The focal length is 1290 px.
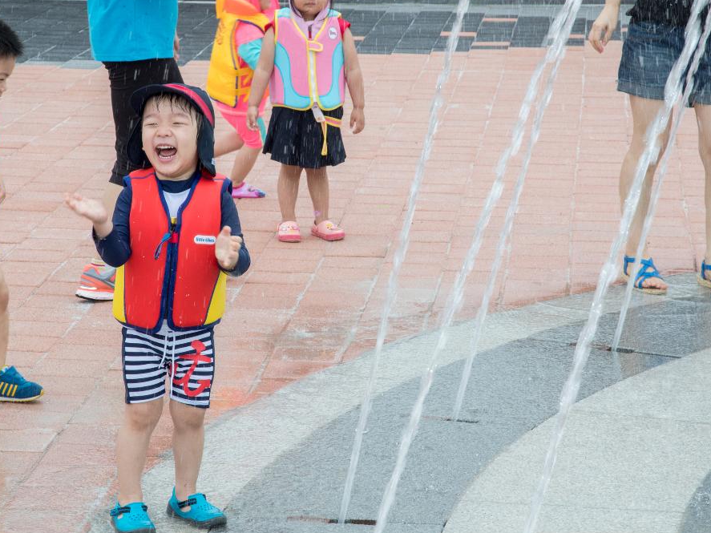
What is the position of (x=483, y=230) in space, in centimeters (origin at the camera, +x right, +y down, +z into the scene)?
(62, -17, 623)

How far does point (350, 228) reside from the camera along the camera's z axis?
6469mm

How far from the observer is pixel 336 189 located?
720 cm

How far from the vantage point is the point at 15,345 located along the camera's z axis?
4860 millimetres

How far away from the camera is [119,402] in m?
4.35

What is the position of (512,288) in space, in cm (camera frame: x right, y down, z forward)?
(68, 10, 558)

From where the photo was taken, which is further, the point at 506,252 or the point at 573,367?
the point at 506,252

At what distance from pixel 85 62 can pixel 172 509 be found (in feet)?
25.9

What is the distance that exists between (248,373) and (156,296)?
4.50ft

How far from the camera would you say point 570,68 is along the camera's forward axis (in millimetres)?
10611

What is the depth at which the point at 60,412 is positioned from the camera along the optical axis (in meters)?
4.25

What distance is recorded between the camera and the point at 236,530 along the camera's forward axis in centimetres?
343

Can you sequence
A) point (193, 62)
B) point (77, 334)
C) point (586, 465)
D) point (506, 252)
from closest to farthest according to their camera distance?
point (586, 465) < point (77, 334) < point (506, 252) < point (193, 62)

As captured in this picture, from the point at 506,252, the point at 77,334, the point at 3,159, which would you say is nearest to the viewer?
the point at 77,334

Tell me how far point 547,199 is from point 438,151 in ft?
3.96

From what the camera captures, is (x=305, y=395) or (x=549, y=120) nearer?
(x=305, y=395)

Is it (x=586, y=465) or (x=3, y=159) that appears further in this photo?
(x=3, y=159)

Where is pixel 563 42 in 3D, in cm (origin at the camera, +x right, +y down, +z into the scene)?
(82, -89, 514)

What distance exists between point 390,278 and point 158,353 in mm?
1847

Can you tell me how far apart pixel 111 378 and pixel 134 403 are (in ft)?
3.94

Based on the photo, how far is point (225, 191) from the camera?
3.42 metres

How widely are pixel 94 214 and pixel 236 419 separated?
1292 mm

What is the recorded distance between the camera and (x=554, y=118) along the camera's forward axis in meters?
8.89
